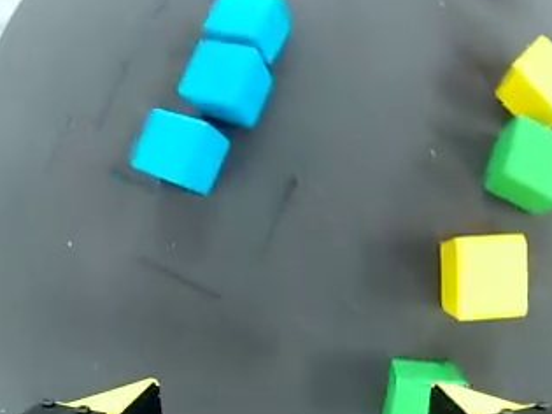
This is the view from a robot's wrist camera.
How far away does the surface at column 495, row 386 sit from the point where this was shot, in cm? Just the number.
13.5
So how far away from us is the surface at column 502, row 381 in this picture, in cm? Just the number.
13.5
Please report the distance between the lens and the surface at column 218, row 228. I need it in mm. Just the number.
179
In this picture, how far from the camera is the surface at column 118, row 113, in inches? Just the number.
8.1
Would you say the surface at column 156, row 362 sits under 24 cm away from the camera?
Yep
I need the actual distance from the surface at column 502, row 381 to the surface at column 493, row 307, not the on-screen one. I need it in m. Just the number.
0.053
